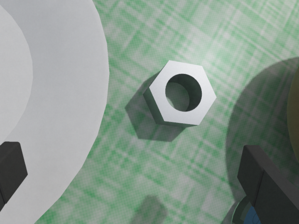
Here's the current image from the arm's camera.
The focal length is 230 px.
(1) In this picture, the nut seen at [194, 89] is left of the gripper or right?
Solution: right
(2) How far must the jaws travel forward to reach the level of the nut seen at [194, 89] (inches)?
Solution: 2.3
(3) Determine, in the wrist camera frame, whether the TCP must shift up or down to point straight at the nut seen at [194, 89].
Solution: up
